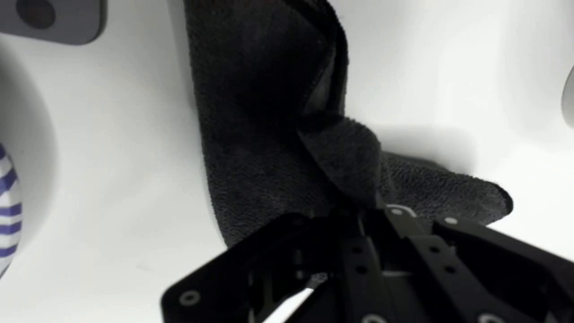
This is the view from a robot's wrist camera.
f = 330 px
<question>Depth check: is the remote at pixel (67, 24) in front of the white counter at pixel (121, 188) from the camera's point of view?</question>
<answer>Yes.</answer>
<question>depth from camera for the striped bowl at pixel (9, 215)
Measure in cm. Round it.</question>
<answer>13 centimetres.</answer>
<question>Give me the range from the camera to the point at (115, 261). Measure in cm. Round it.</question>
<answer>19 centimetres.</answer>
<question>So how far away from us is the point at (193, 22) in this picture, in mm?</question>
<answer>148 millimetres.</answer>
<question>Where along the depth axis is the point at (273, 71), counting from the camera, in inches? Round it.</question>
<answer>7 inches.</answer>
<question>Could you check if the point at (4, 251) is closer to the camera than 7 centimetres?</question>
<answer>No.</answer>
